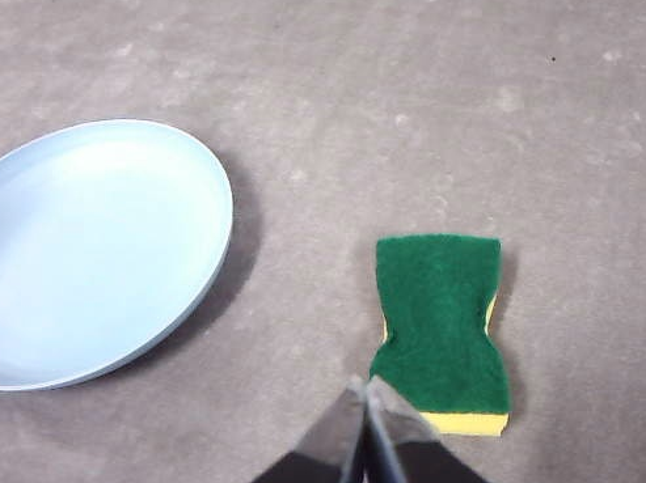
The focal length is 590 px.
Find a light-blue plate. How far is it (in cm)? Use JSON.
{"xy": [84, 245], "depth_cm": 37.6}
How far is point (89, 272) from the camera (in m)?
0.364
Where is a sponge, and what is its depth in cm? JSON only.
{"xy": [437, 356], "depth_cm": 28.0}
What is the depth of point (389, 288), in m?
0.299
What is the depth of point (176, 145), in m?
0.391
